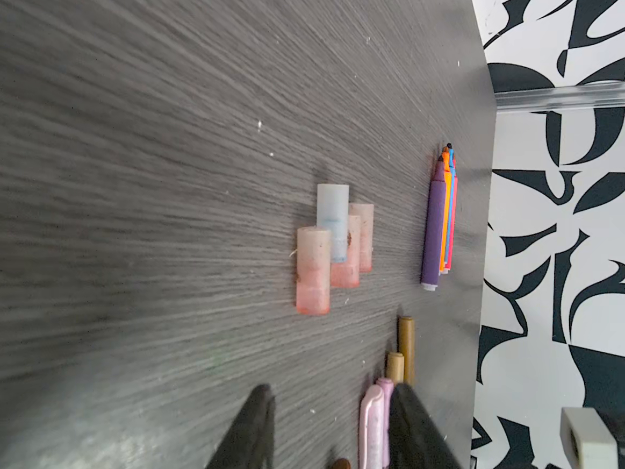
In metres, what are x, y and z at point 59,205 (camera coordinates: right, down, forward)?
(-0.059, -0.007, 0.088)

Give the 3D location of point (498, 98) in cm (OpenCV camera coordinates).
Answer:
(42.8, -29.1, 78.2)

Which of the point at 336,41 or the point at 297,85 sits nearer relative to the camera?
the point at 297,85

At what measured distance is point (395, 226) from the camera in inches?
10.96

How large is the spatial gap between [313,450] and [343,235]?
0.363 ft

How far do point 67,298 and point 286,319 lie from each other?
0.307 ft

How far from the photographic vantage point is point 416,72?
0.292m

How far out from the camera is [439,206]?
34.5 cm

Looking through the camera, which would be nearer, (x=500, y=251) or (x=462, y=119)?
(x=462, y=119)

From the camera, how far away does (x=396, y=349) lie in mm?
305

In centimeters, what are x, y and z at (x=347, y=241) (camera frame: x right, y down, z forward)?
(1.9, 0.2, 18.8)

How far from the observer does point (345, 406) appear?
229 millimetres

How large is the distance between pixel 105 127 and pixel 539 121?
0.896 m

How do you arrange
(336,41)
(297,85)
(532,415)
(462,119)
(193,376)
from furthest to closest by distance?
1. (532,415)
2. (462,119)
3. (336,41)
4. (297,85)
5. (193,376)

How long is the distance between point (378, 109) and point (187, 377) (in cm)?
18.4

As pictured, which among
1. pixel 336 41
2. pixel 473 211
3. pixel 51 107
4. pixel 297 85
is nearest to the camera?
pixel 51 107

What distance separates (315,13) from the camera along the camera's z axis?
164mm

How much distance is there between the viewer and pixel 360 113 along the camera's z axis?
21.2 cm

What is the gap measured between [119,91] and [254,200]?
6.0 centimetres

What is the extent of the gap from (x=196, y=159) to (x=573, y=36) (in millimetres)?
711

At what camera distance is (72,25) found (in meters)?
0.085

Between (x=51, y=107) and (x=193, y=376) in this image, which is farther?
(x=193, y=376)

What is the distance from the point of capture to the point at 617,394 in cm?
66.6
